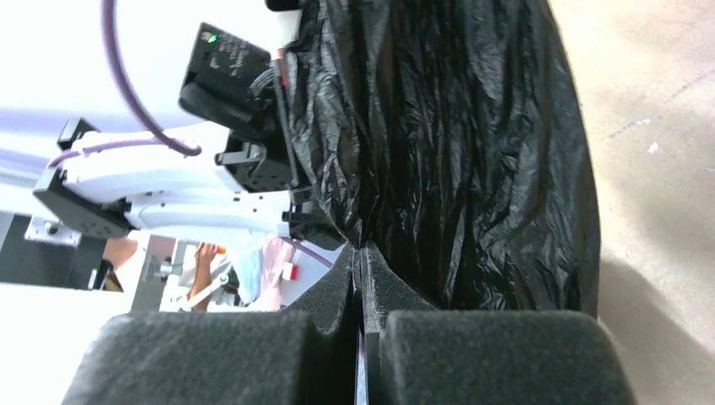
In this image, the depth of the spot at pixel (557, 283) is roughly 16 cm.
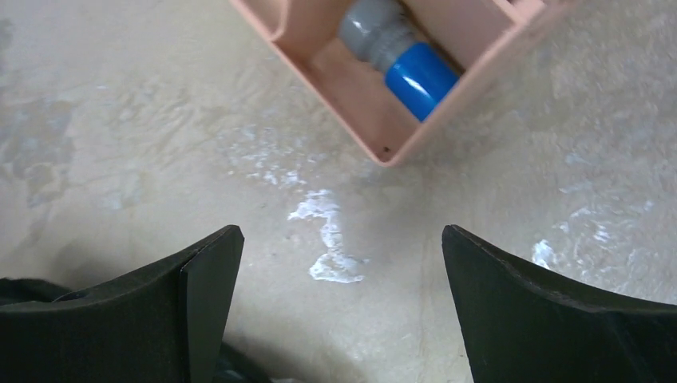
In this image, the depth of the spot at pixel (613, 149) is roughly 17 cm.
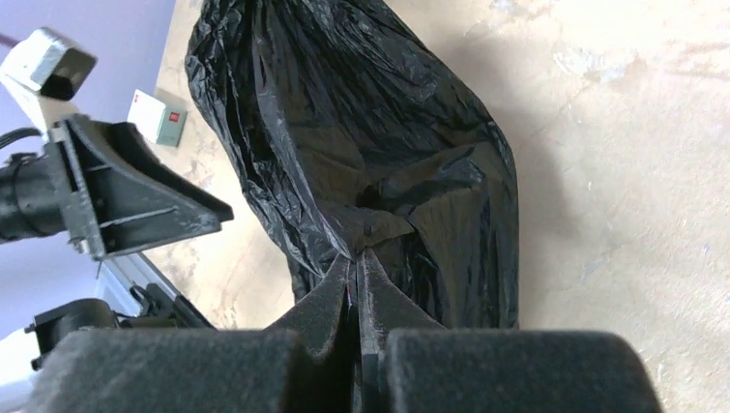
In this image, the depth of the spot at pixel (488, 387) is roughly 3 cm.
